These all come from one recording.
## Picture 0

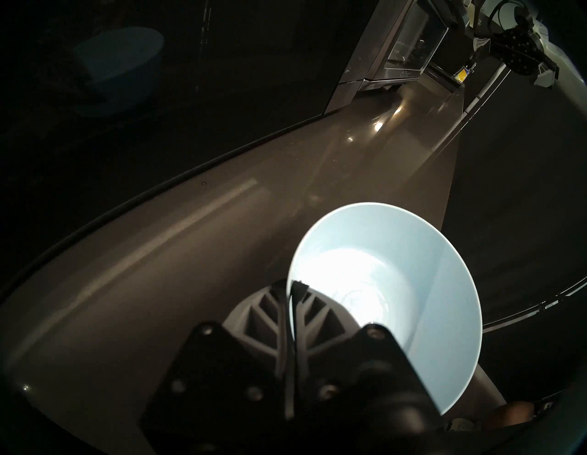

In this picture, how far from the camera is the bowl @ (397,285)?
~16.2 cm
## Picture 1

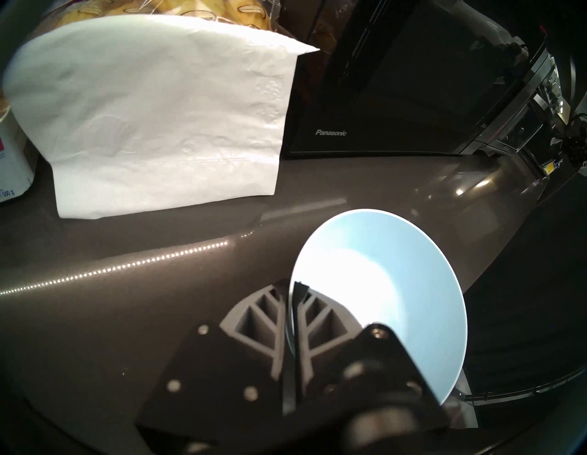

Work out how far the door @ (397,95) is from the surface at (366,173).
~9.4 cm
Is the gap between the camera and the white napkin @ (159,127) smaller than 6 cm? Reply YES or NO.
NO
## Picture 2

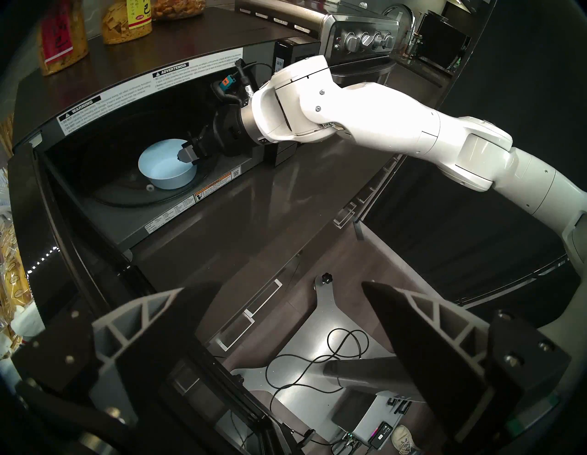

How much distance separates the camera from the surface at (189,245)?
~44.4 cm
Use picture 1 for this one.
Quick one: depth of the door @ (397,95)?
~20.6 cm
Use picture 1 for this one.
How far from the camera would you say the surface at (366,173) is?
~27.2 cm
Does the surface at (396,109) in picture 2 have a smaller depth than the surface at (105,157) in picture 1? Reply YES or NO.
NO
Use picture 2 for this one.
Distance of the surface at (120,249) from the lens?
~38.4 cm
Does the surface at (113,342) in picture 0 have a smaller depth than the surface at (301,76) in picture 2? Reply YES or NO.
YES
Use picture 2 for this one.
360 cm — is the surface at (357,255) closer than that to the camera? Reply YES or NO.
YES
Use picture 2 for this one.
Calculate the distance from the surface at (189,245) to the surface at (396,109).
~42.6 cm
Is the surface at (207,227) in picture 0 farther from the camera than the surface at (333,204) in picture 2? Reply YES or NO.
NO
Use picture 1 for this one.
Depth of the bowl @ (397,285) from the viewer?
~16.4 cm
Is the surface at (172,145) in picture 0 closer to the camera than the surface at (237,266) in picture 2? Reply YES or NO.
YES
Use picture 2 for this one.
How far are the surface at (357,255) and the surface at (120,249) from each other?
~132.8 cm
